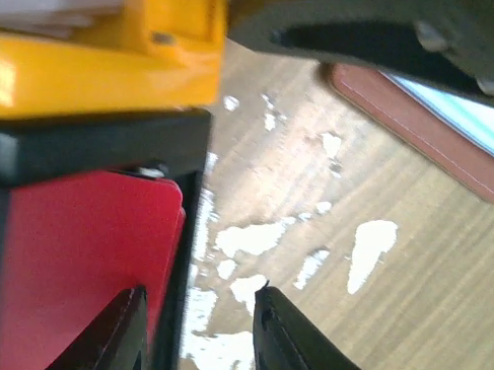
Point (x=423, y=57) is 5.9 cm above the table.
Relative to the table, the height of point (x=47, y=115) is 7.3 cm.
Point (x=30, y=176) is 7.6 cm above the table.
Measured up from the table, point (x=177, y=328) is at 3.3 cm.
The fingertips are 5.2 cm off the table.
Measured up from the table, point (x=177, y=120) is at 4.7 cm.
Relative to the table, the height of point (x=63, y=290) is 4.8 cm.
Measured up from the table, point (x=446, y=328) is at 0.0 cm.
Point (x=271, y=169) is 0.0 cm above the table.
